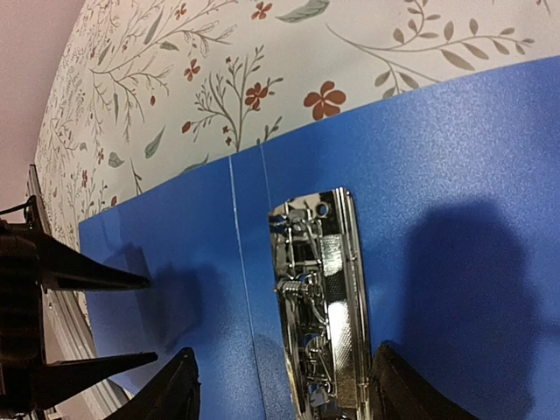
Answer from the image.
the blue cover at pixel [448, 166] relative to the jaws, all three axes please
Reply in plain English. 0.052 meters to the right, 0.063 meters up and 0.020 meters forward from the fingertips.
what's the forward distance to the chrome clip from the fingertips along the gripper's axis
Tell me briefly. About 0.018 meters, forward only.
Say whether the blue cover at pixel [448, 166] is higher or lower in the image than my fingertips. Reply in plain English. The blue cover at pixel [448, 166] is higher in the image.
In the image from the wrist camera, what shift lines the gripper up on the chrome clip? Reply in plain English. 0.012 meters to the right and 0.018 meters up to line up with the chrome clip.
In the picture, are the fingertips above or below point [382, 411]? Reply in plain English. The fingertips appear above point [382, 411] in the picture.
